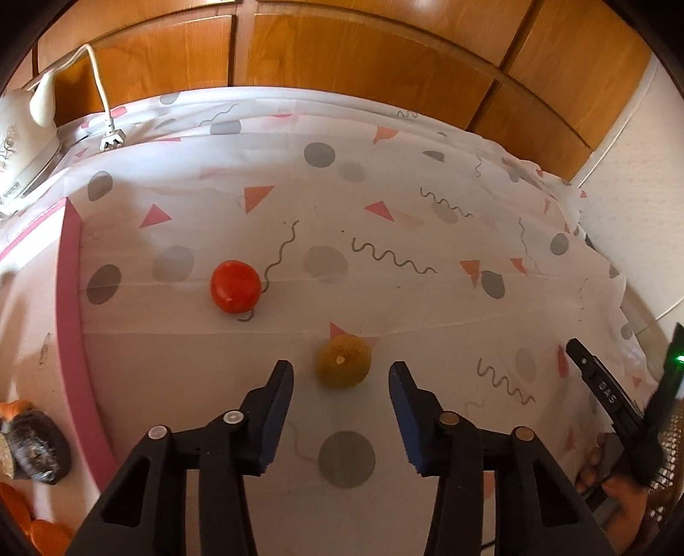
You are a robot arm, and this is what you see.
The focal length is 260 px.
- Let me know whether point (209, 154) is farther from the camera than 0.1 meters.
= yes
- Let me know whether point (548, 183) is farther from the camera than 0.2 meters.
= yes
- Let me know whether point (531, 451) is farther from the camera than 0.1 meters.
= no
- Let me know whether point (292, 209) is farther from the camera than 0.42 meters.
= no
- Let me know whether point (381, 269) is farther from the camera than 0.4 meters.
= no
